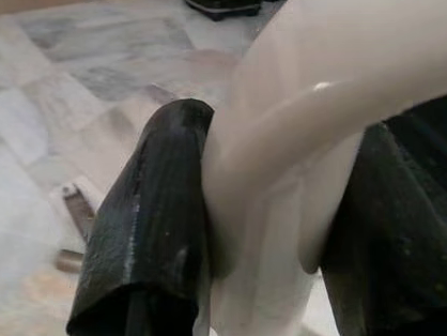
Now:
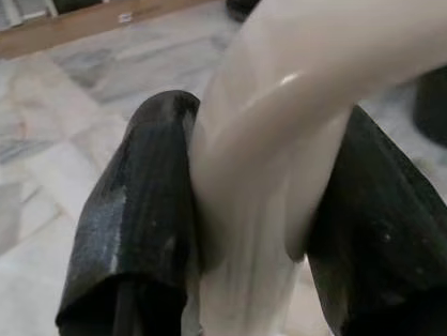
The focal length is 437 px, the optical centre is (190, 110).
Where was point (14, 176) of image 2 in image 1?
out of view
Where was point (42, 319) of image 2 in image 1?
out of view
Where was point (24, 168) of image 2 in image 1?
out of view
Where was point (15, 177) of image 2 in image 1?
out of view
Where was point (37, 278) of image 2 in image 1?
out of view
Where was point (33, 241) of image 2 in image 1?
out of view
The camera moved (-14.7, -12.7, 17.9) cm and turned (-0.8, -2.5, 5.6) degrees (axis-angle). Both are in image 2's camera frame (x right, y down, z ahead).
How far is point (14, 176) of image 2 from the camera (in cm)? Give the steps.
Same point in image 1: out of view, so can't triangulate
Estimated depth ≈ 114.3 cm
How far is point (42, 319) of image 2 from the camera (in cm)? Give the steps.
Same point in image 1: out of view, so can't triangulate
Estimated depth ≈ 84.3 cm
